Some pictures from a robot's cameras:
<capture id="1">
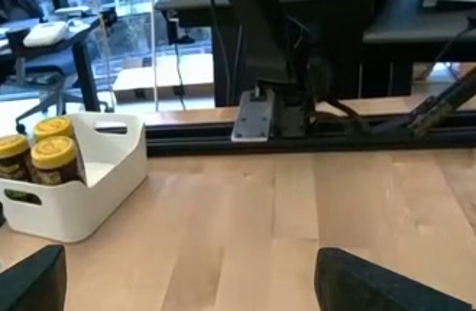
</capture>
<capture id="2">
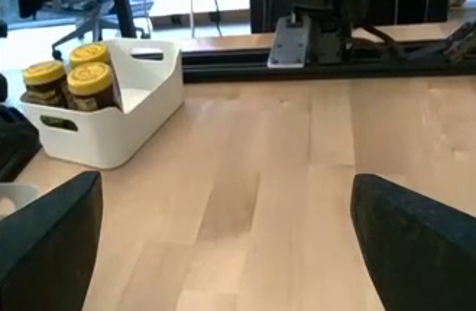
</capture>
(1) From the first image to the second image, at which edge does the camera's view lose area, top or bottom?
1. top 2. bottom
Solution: 1.
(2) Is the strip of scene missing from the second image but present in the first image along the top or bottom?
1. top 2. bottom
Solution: 1.
